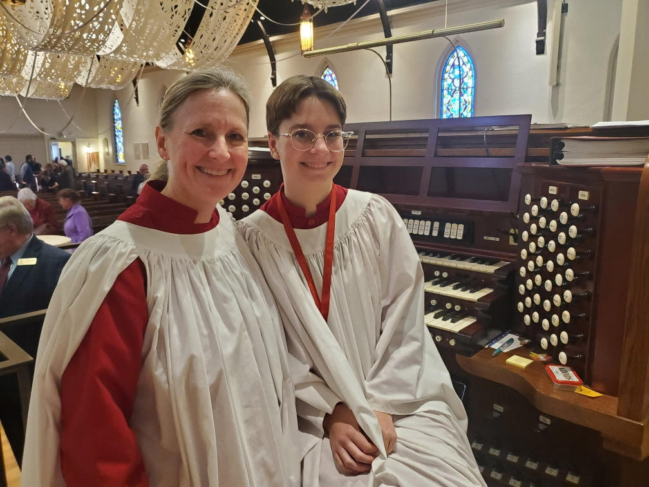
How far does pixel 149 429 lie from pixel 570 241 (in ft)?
5.87

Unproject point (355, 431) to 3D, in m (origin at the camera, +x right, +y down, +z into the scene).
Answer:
(0.09, 0.56, 1.39)

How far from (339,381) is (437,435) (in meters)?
0.36

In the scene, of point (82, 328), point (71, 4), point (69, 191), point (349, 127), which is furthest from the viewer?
point (69, 191)

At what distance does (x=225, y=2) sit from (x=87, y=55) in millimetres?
796

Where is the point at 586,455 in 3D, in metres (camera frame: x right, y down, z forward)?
(1.24, 1.00, 2.21)

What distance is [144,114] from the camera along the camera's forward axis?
633 inches

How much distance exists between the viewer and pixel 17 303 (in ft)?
11.1

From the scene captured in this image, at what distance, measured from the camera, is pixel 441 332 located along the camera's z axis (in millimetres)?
2445

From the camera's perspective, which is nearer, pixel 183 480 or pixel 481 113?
pixel 183 480

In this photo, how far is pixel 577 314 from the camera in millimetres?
1991

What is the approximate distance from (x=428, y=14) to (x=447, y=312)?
711 centimetres

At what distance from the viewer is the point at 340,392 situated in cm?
145

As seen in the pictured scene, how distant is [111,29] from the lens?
2.08 meters

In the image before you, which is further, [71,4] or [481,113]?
[481,113]

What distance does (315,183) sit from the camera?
1637 millimetres

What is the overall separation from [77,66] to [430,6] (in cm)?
632

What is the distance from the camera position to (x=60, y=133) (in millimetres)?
2650

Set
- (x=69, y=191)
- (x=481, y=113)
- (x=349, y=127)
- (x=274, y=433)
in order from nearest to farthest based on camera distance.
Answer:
(x=274, y=433) < (x=349, y=127) < (x=69, y=191) < (x=481, y=113)

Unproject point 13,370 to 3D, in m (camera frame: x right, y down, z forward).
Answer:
(-1.50, 0.61, 2.26)

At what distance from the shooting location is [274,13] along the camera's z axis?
970cm

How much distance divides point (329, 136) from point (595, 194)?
1.12 m

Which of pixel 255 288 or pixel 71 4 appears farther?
pixel 71 4
